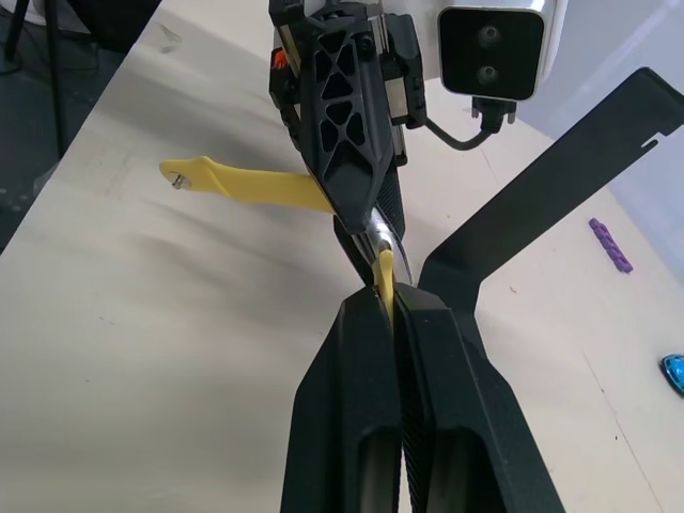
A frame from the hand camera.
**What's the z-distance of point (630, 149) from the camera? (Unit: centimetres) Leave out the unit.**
20.7

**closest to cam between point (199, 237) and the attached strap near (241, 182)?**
attached strap near (241, 182)

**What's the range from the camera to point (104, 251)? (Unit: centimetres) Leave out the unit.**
18.1

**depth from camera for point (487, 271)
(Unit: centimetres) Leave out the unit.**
28.4

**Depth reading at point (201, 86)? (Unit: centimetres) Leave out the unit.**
29.8

